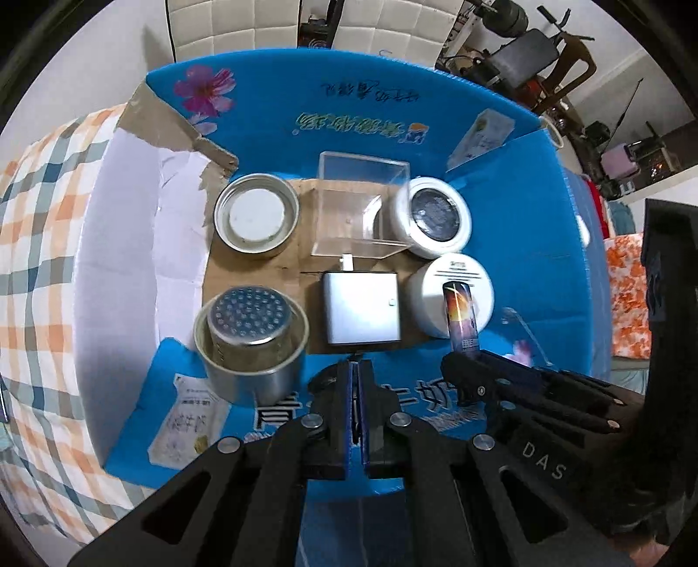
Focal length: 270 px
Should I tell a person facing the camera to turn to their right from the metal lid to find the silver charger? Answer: no
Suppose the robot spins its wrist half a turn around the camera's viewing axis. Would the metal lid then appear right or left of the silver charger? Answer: right
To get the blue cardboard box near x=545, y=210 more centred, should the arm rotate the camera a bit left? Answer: no
